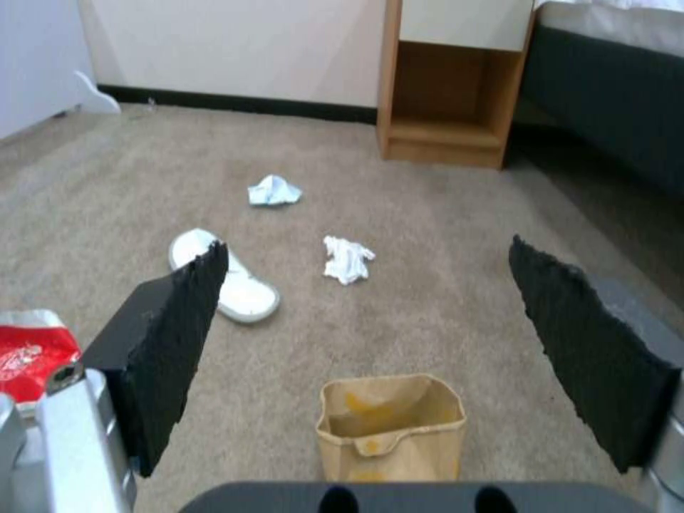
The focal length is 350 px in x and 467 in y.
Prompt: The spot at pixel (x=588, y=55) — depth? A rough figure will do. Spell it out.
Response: eighty centimetres

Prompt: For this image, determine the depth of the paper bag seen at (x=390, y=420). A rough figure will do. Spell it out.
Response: forty-four centimetres

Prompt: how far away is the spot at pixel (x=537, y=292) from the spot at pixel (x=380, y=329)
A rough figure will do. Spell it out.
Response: fifty centimetres

